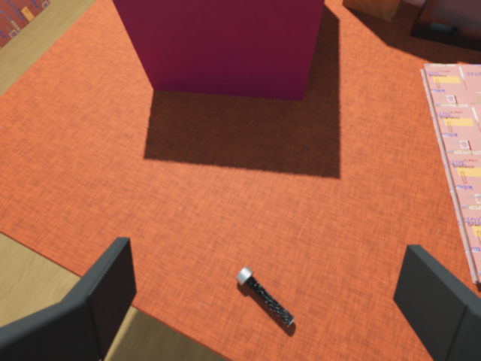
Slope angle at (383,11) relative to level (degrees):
90
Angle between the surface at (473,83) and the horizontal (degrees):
0
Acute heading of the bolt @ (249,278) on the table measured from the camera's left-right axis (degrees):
44
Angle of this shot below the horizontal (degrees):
65
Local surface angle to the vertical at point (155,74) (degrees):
0
